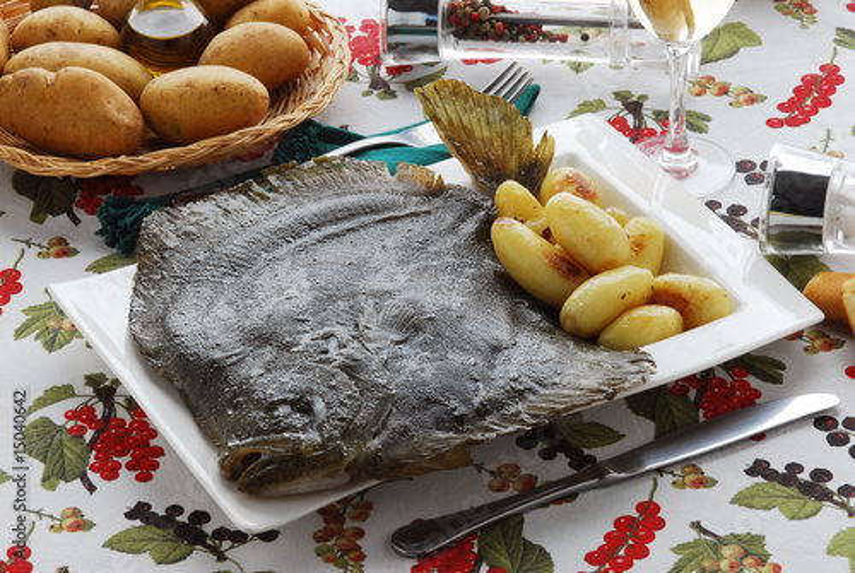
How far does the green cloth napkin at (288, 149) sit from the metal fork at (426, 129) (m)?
About 0.086 m.
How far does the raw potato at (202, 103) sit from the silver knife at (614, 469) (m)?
About 0.336 m.
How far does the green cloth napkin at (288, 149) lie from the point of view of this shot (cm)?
About 95.0 cm.
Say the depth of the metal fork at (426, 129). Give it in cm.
About 96.2 cm.
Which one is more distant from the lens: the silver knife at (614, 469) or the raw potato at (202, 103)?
The raw potato.
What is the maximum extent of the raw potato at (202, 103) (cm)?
About 7.4 cm.
